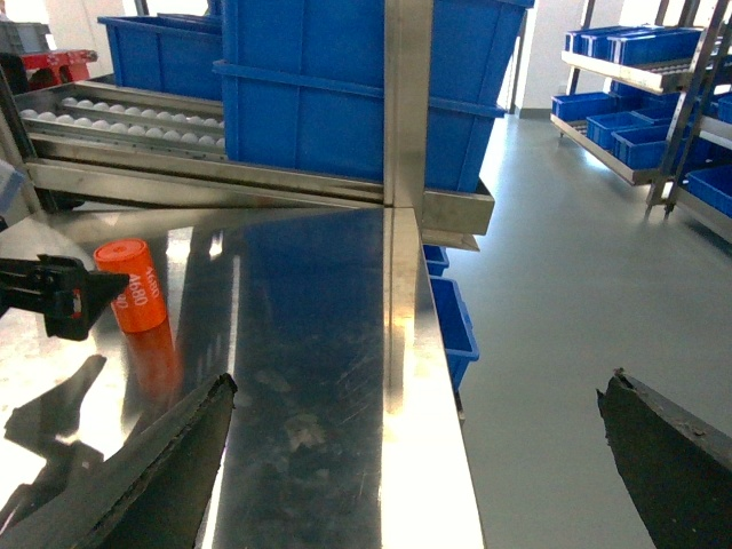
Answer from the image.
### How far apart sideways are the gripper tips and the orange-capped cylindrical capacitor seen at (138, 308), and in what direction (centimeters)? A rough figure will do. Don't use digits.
twenty-four centimetres to the left

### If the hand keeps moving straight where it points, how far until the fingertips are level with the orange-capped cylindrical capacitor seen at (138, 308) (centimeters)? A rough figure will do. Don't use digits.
thirty centimetres

